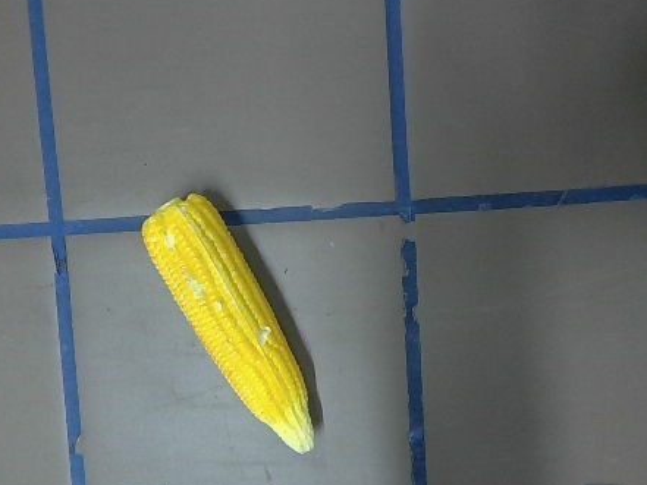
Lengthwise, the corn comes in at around 18.4 centimeters.
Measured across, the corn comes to 4.8 centimeters.
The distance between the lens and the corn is 41.8 centimeters.
